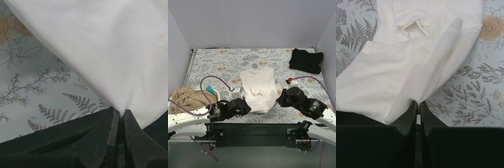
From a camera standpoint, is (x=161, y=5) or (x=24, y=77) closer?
(x=161, y=5)

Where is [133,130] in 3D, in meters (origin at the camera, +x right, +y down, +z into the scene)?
(0.021, 0.020, 0.104)

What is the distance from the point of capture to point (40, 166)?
3.5cm

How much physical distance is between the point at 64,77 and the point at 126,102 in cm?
14.3

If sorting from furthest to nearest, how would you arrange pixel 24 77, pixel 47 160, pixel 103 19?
pixel 24 77 → pixel 103 19 → pixel 47 160

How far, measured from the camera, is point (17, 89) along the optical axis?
10.36 inches

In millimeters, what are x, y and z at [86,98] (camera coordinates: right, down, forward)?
(4, 17, 296)

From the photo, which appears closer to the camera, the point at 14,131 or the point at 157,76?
the point at 157,76

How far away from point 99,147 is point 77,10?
0.150 metres

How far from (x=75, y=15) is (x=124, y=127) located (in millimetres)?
121

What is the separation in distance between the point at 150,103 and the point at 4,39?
0.163m

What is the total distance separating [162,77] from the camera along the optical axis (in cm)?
17.3

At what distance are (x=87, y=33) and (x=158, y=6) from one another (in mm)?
82

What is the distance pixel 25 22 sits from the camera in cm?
18.3

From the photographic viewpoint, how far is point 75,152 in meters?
0.082

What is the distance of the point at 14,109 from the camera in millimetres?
265

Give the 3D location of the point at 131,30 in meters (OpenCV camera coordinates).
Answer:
(0.042, -0.046, 0.211)

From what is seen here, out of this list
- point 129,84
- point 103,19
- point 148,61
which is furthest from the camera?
point 103,19

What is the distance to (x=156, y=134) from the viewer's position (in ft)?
1.150

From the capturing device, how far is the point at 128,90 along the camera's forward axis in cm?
15.6

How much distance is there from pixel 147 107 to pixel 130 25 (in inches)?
3.58

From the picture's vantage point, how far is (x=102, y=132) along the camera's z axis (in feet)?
0.337
